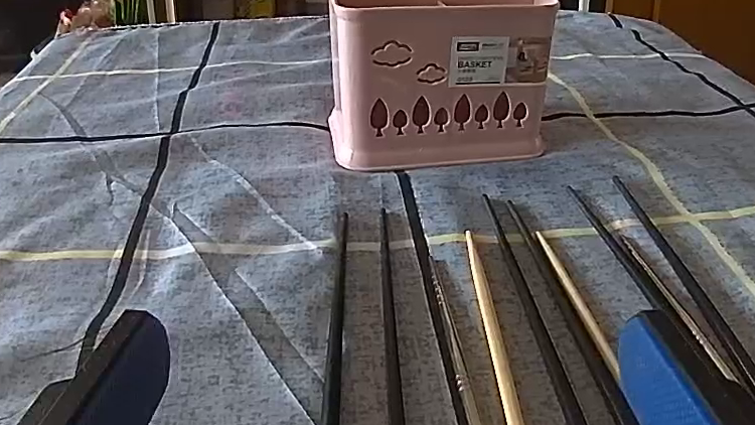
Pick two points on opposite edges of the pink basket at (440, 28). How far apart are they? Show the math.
Real span: about 14.2 cm
Edge pixels: (333, 56), (550, 51)
Span in the image = sqrt((550 - 333)^2 + (56 - 51)^2) = 217 px
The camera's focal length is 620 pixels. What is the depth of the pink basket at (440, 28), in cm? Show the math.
Depth = focal length * real span / span in the image = 620 * 14.2 / 217 = 40.6 cm
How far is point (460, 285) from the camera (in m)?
0.30
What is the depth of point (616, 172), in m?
0.40
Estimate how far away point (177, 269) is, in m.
0.31
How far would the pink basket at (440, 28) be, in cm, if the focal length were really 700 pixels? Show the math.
Depth = focal length * real span / span in the image = 700 * 14.2 / 217 = 45.8 cm
